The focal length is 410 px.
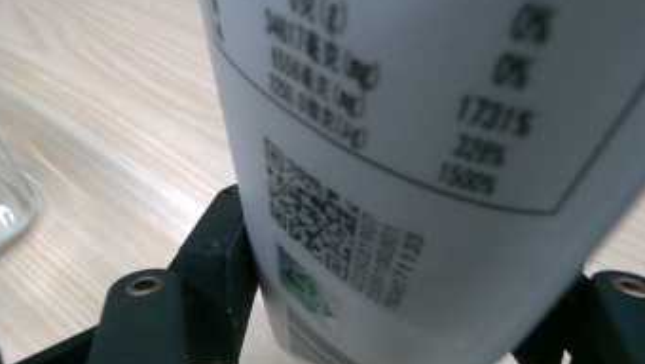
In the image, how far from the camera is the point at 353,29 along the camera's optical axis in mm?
38

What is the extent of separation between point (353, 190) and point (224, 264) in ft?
0.105

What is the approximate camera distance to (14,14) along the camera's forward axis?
29.7cm

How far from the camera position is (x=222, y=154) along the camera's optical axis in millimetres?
226

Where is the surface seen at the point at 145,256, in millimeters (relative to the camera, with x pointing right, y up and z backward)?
(-77, -33, -179)

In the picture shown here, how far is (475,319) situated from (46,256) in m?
0.180

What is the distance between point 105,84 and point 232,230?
224 mm

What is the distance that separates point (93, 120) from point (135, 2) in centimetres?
14.7

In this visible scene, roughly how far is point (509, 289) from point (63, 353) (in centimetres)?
6.8

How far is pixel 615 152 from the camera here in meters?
0.040

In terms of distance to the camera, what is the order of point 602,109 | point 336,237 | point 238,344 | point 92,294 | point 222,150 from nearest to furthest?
1. point 602,109
2. point 336,237
3. point 238,344
4. point 92,294
5. point 222,150

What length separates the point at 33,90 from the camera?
9.60 inches

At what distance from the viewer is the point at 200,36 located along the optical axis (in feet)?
1.004

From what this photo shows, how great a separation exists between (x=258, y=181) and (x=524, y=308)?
0.044m

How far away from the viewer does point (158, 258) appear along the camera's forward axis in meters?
0.179

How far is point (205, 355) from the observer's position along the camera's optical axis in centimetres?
7.7

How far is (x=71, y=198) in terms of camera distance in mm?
196

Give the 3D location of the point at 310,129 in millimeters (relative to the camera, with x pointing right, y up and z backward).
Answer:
(-1, 6, -48)

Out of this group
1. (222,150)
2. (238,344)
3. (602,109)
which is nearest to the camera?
(602,109)

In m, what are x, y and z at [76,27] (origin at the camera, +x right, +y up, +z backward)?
(-0.176, 0.111, -0.296)

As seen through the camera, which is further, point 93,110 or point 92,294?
point 93,110

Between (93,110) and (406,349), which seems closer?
(406,349)

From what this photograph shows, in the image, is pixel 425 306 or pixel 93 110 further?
pixel 93 110
